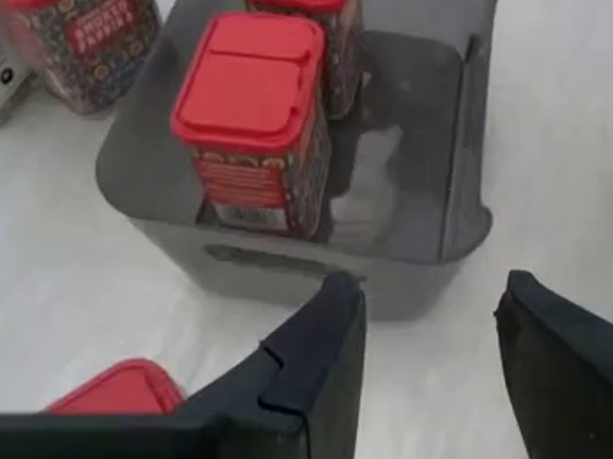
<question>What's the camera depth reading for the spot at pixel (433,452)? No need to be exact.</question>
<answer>22 centimetres</answer>
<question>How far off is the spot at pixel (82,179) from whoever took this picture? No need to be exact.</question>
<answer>33 centimetres</answer>
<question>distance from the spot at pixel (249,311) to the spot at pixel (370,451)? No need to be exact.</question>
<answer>9 centimetres</answer>
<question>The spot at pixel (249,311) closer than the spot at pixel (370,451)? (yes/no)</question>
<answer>No</answer>
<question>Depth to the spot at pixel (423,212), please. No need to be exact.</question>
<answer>28 centimetres</answer>
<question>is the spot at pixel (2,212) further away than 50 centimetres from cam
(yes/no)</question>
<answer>No</answer>
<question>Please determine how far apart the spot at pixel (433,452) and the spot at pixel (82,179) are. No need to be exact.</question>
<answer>23 centimetres</answer>
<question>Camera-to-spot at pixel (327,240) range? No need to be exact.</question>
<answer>28 centimetres</answer>
